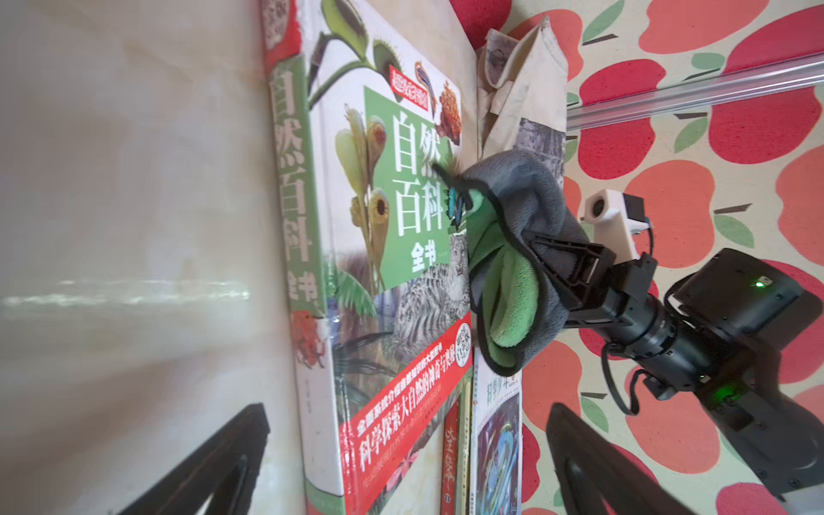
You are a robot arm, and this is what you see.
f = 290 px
Quick one: fingertip distance to the book at (365,104)? Report lengths in cm. Round it.
Answer: About 14 cm from the book at (365,104).
What forward advance puts the fingertips level with the grey fleece cloth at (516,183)? Report lengths in cm. Round it.
Answer: The grey fleece cloth is 19 cm ahead.
What planar move lines the claw up with the grey fleece cloth, no forward motion? Report lengths in cm. Round it.
Answer: 9 cm to the right and 3 cm up should do it.
